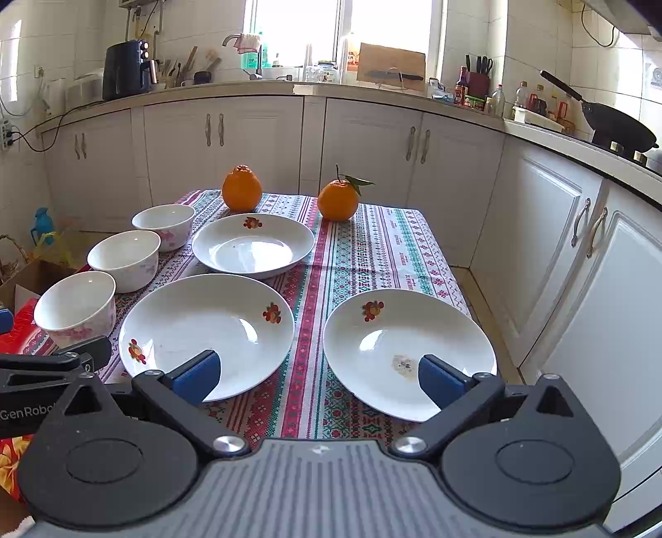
Width of the orange seen at (242, 189) please. No need to be exact. Close to 80 mm.
I'm wondering how far the white plate seen at (377, 335) is from the bowl seen at (129, 255). No need to be exact. Around 361 mm, point to point.
Between the orange seen at (242, 189) and the white plate seen at (377, 335), what's closest to the camera? The closer one is the white plate.
